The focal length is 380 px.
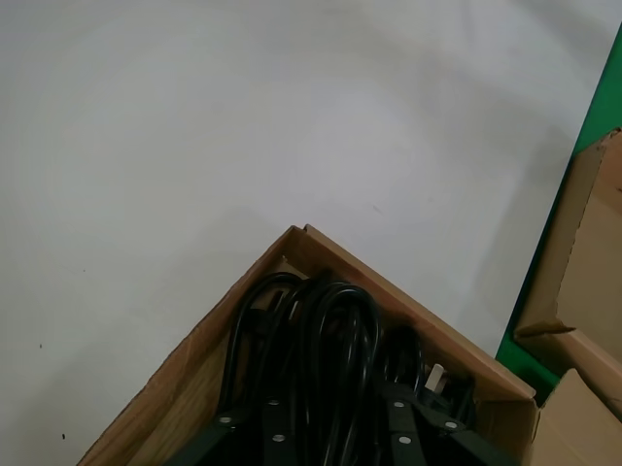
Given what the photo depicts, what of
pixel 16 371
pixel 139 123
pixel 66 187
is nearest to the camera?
pixel 16 371

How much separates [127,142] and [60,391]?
0.567ft

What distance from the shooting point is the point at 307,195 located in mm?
306

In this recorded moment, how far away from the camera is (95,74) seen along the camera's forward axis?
0.972 ft

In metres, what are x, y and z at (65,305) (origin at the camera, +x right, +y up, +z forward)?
(-0.153, -0.043, 0.233)

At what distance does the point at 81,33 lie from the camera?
30.7cm

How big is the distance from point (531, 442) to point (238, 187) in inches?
9.99

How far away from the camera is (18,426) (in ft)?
0.674

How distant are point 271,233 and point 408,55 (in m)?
0.257

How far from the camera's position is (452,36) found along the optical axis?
43.3cm

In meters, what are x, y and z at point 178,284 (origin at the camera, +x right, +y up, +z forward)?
(-0.090, -0.033, 0.255)

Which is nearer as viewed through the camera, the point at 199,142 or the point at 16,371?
the point at 16,371

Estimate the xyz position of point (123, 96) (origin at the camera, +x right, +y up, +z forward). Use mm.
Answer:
(-148, 109, 296)

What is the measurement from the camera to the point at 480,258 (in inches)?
12.88

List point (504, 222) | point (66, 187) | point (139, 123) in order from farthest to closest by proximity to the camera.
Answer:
point (504, 222) > point (139, 123) > point (66, 187)

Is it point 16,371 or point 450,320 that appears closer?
point 16,371

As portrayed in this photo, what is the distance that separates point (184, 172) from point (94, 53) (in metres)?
0.127

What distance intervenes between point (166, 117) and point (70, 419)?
21.6cm

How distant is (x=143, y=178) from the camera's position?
0.905ft

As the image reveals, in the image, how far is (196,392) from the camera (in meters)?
0.232

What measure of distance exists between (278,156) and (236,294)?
0.135 m

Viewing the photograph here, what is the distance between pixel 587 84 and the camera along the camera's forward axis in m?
0.468

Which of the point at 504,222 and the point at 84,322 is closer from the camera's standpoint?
the point at 84,322
